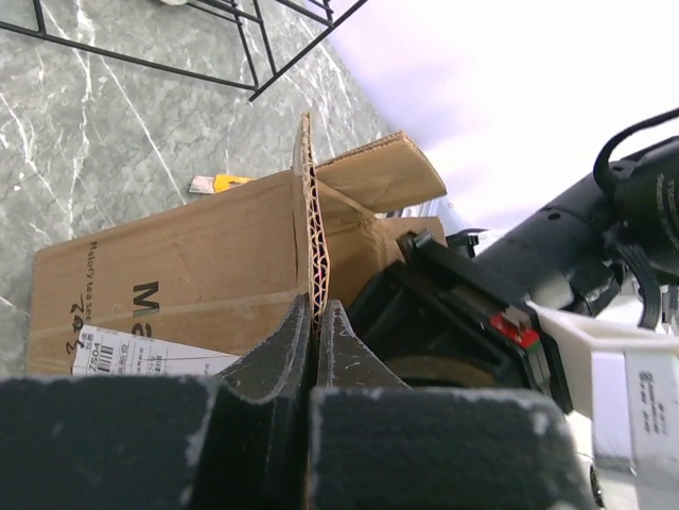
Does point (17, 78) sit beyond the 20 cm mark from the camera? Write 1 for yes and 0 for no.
1
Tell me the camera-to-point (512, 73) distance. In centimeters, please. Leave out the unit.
68.0
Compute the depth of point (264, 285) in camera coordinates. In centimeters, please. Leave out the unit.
17.7
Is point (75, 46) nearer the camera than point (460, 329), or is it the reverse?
point (460, 329)
